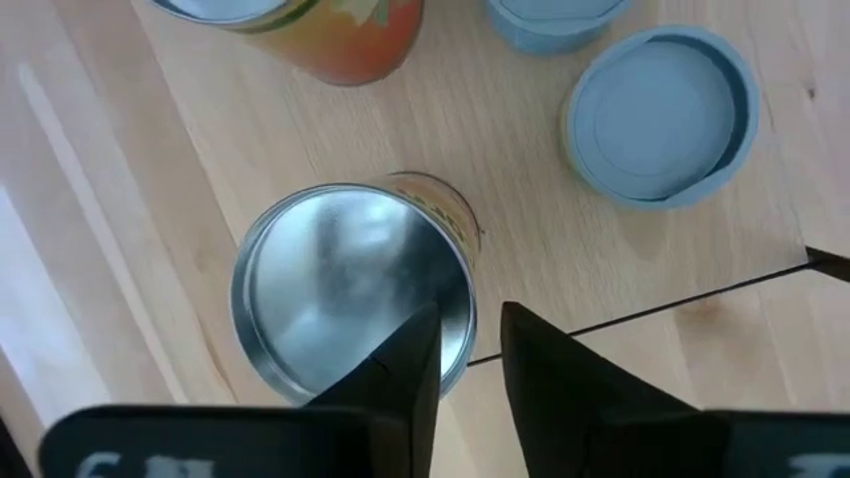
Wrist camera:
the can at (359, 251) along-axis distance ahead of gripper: 1.0 centimetres
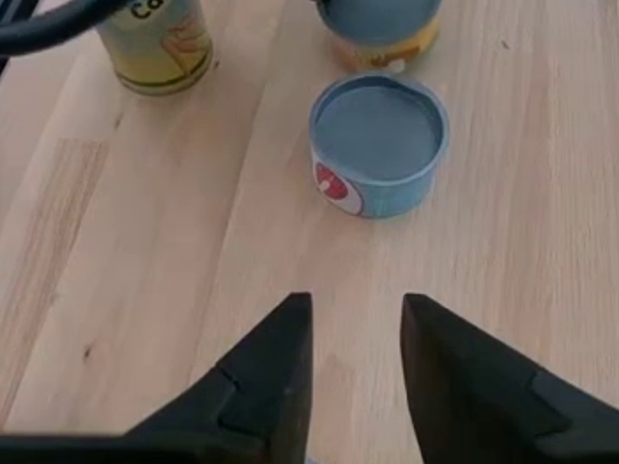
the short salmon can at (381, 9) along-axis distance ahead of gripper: 22.5 centimetres
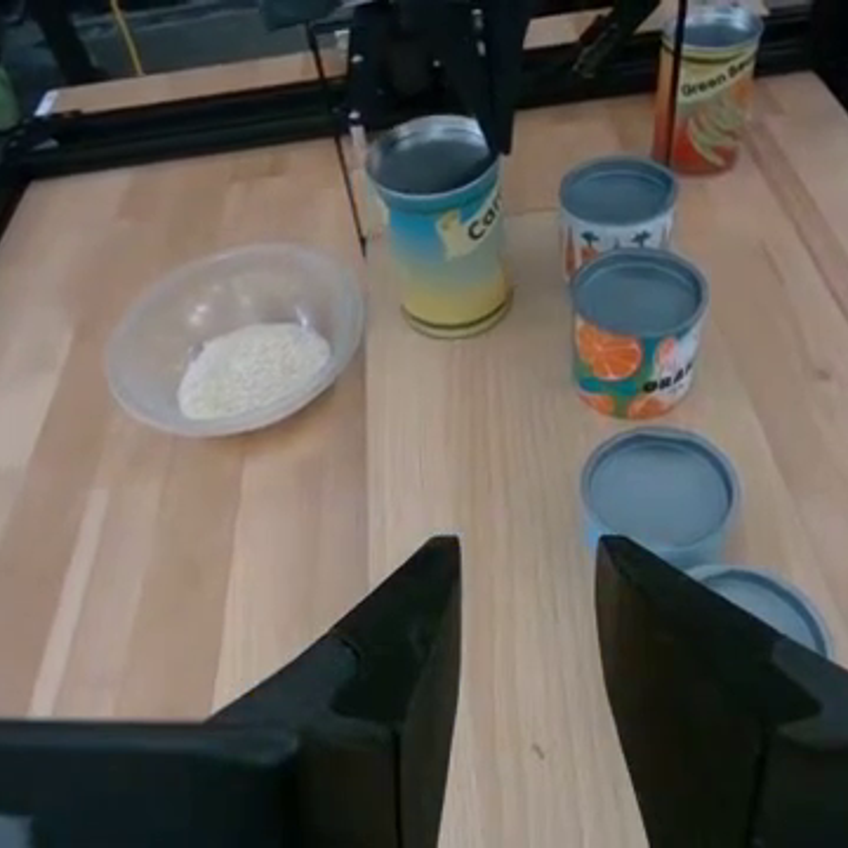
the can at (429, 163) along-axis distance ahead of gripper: 31.0 centimetres
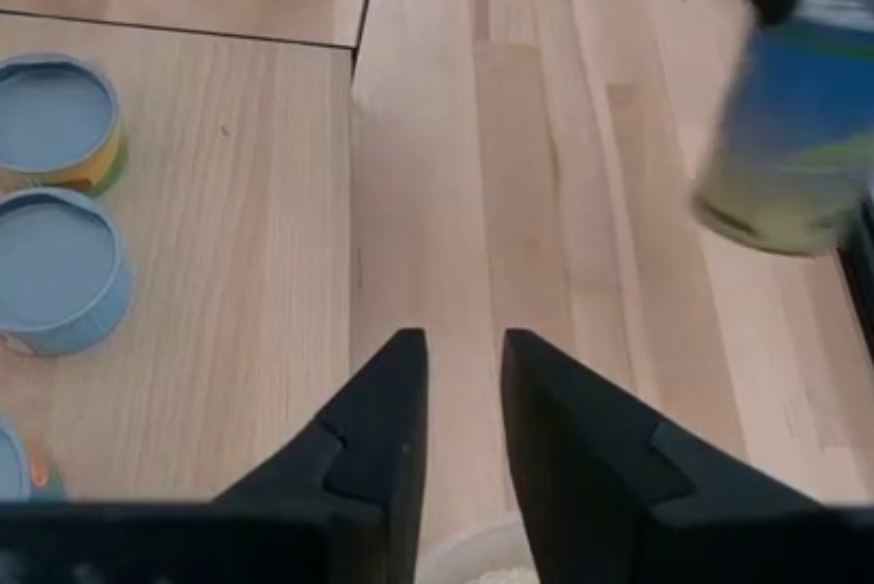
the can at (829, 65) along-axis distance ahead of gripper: 17.8 centimetres
